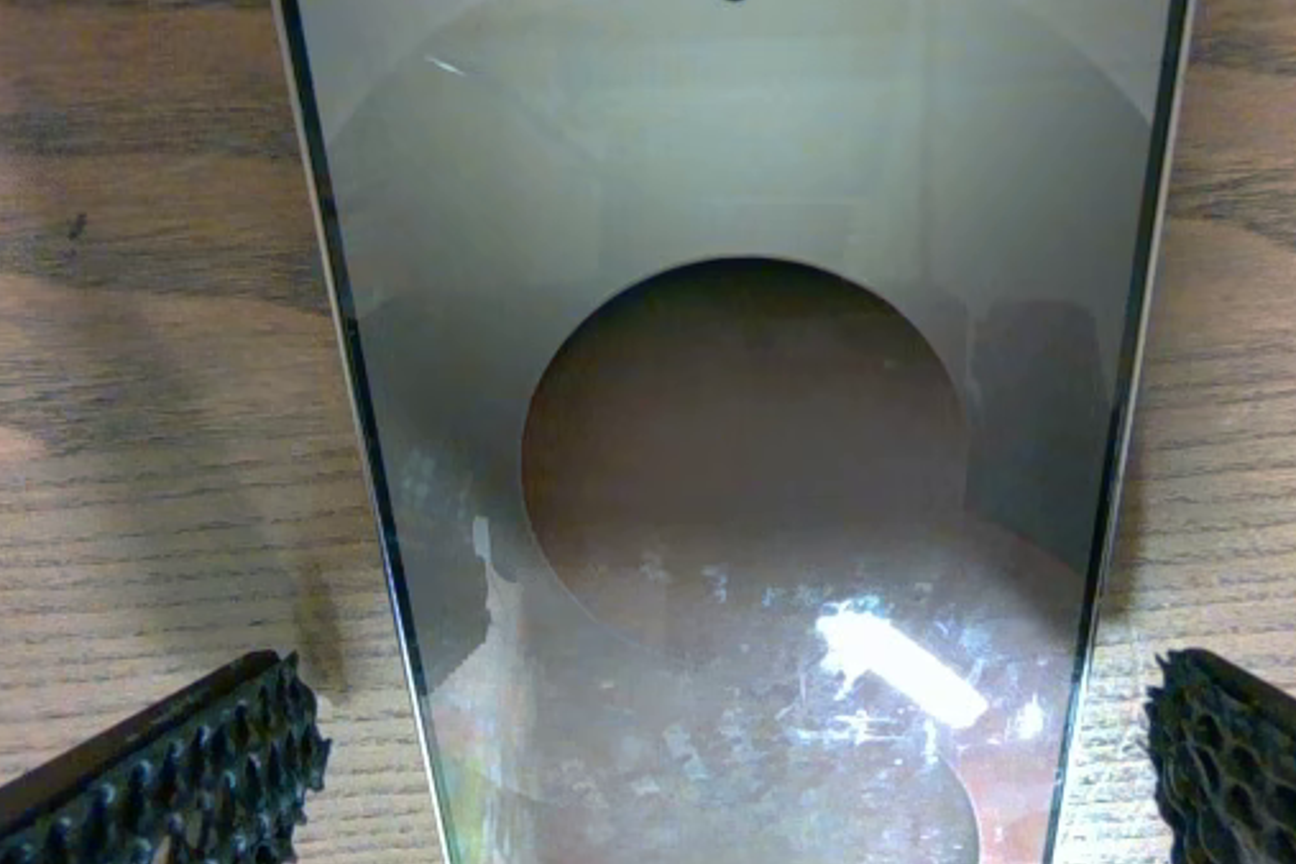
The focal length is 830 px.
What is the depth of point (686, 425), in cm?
8.2
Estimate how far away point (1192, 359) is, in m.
0.092
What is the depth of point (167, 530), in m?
0.094
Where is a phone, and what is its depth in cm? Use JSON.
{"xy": [740, 192], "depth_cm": 7.4}
